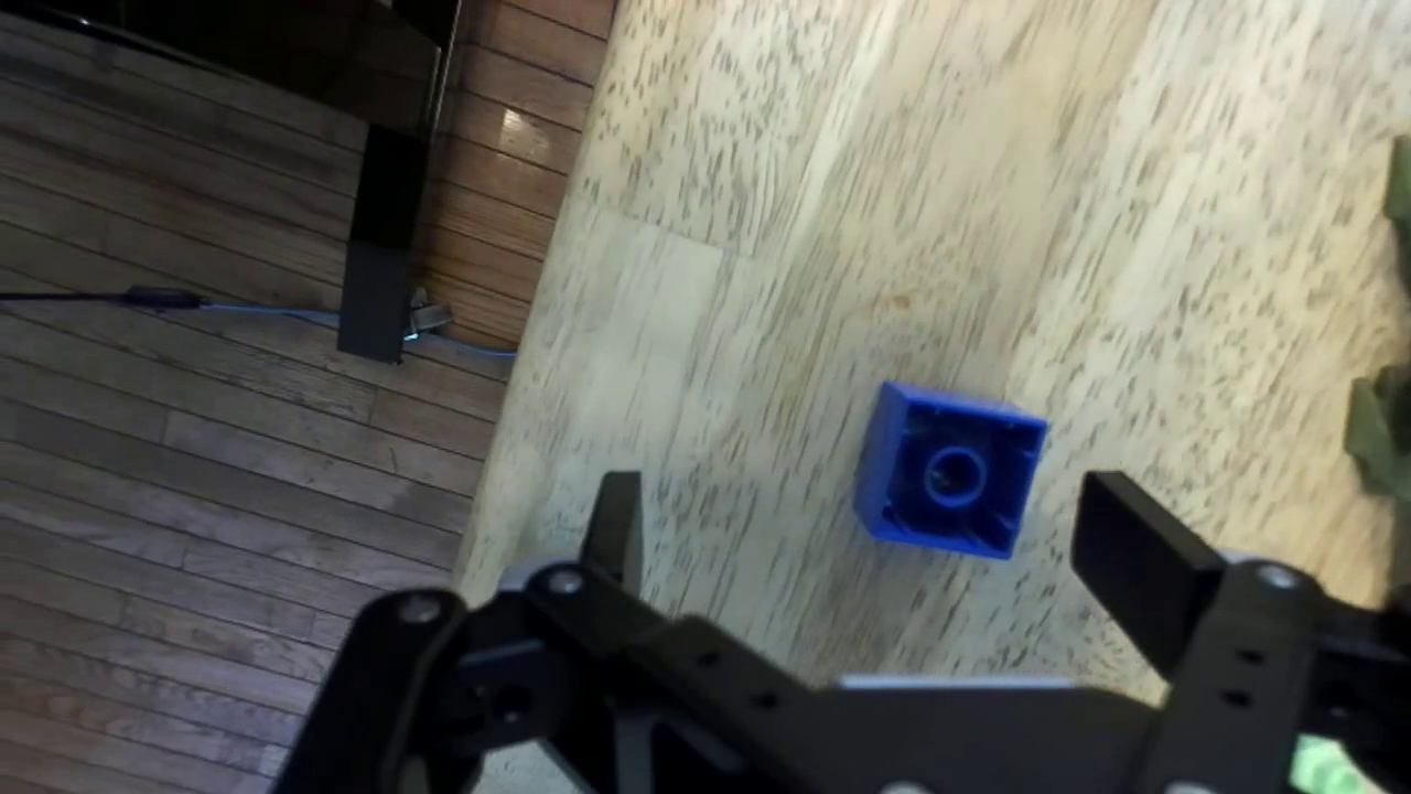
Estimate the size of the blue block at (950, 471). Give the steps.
Actual size ≈ 3.6 cm
Edge pixels: (862, 455), (1030, 487)
Apparent size = √((1030 - 862)² + (487 - 455)²) = 171 px
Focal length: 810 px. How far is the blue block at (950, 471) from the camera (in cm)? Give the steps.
Distance = focal length · actual size / apparent size = 810 · 3.6 / 171 = 17.1 cm
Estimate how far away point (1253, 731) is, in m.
0.079
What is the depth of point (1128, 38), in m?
0.173
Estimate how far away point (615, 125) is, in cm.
17.5
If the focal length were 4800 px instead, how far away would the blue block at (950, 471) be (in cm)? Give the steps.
Distance = focal length · actual size / apparent size = 4800 · 3.6 / 171 = 101.1 cm
